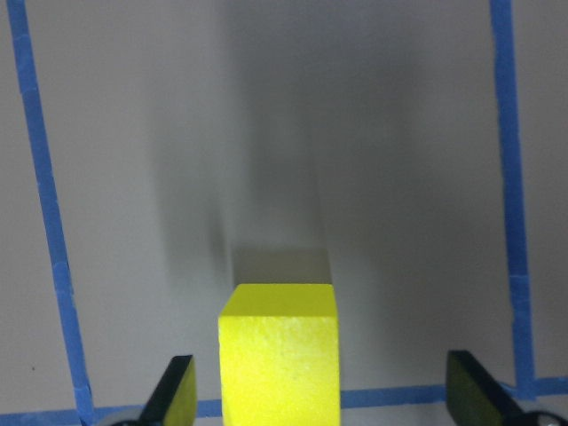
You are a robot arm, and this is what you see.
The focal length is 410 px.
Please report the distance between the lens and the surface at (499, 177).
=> It's 20.1 centimeters away.
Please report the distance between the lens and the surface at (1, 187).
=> It's 21.9 centimeters away.
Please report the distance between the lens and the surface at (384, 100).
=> It's 20.1 centimeters away.
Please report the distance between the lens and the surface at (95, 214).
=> It's 21.8 centimeters away.
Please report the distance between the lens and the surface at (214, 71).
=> It's 20.6 centimeters away.
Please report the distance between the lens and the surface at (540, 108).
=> It's 19.7 centimeters away.
